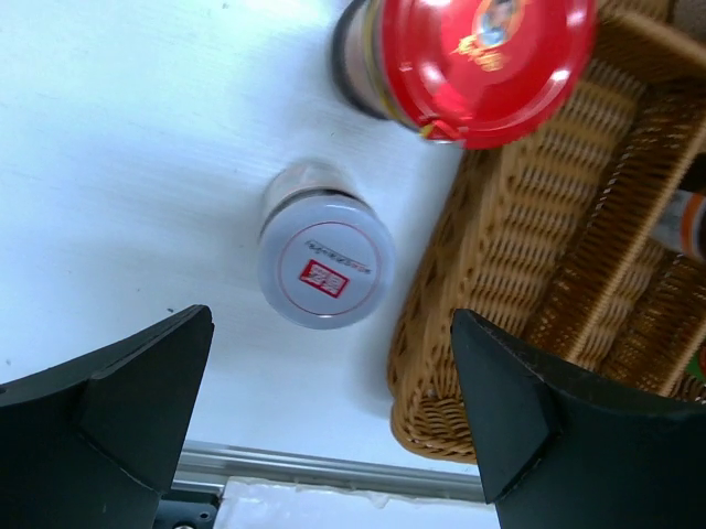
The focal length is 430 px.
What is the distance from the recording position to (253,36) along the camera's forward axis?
9.04 inches

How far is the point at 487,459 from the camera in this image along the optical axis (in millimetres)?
112

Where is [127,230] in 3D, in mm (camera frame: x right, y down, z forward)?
(-132, -23, 261)

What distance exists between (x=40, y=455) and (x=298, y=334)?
240 millimetres

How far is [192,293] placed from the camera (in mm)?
283

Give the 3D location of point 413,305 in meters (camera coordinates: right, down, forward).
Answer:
(0.046, 0.025, 0.291)

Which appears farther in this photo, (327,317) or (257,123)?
(257,123)

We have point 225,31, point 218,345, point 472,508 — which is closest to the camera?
point 225,31

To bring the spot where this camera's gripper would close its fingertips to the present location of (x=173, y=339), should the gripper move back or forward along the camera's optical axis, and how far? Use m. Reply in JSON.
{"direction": "back", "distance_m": 0.030}

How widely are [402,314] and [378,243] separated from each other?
0.437ft

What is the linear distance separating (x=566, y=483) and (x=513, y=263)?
25.2 centimetres

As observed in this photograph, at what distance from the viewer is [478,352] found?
0.12 metres

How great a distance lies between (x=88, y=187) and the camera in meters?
0.25

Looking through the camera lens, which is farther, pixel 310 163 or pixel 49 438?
pixel 310 163

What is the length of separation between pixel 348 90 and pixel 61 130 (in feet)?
0.52

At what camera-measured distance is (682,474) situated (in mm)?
51

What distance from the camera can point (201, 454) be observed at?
339mm

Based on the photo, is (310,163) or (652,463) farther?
(310,163)

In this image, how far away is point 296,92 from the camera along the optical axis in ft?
0.80

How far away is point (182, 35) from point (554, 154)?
9.13 inches

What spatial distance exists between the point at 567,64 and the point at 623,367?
289 millimetres

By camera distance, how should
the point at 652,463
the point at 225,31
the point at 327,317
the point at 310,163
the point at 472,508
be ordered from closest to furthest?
the point at 652,463 < the point at 327,317 < the point at 225,31 < the point at 310,163 < the point at 472,508

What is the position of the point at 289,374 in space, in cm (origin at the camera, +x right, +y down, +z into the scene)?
(-4.1, 7.8, 32.0)

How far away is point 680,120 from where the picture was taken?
0.24m

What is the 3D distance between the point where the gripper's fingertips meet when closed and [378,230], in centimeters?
5.2

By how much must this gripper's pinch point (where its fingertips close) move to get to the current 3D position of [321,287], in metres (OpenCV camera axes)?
(-0.005, -0.009, 0.042)

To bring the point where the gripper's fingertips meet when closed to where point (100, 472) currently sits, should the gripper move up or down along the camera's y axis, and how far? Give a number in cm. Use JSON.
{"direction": "down", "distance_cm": 2.4}
